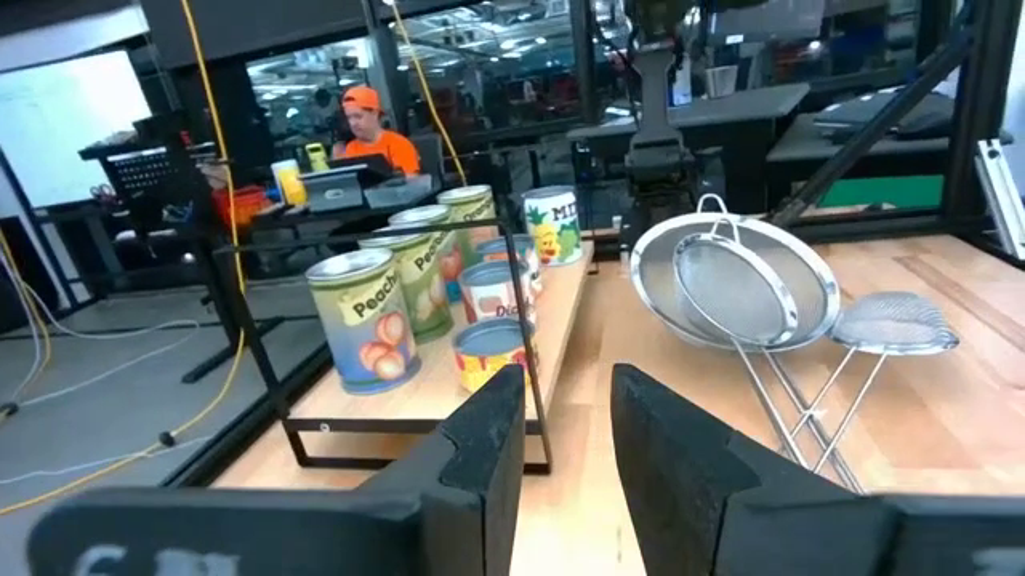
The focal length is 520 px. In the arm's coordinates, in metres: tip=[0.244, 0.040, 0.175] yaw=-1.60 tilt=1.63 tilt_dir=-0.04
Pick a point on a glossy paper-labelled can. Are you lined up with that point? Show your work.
Glossy paper-labelled can: pixel (354, 280)
Spot straight below the gripper: below the picture
Error right in the picture ≈ -0.135 m
Error up in the picture ≈ 0.265 m
Picture right, in the arm's axes = (cos(yaw), sin(yaw)) = (cos(-1.60), sin(-1.60)) = (-0.029, -1.000)
Picture up, in the arm's axes = (-sin(yaw), cos(yaw)) = (1.000, -0.029)
Move = error right × picture right + error up × picture up = -0.135 × (-0.029, -1.000) + 0.265 × (1.000, -0.029) = (0.269, 0.127) m
New position = tip + move = (0.244, 0.040) + (0.269, 0.127) = (0.513, 0.167) m
Length of the move = √(0.269² + 0.127²) = 0.297 m
Lined up (within 0.02 m)? 0.297 ≥ 0.02, so no
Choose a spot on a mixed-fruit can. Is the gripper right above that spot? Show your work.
Mixed-fruit can: pixel (489, 341)
Spot straight below the gripper: below the picture
Error right in the picture ≈ -0.044 m
Error up in the picture ≈ 0.260 m
Picture right, in the arm's axes = (cos(yaw), sin(yaw)) = (cos(-1.60), sin(-1.60)) = (-0.029, -1.000)
Picture up, in the arm's axes = (-sin(yaw), cos(yaw)) = (1.000, -0.029)
Move = error right × picture right + error up × picture up = -0.044 × (-0.029, -1.000) + 0.260 × (1.000, -0.029) = (0.261, 0.036) m
New position = tip + move = (0.244, 0.040) + (0.261, 0.036) = (0.505, 0.076) m
Length of the move = √(0.261² + 0.036²) = 0.263 m
Lined up (within 0.02 m)? 0.263 ≥ 0.02, so no
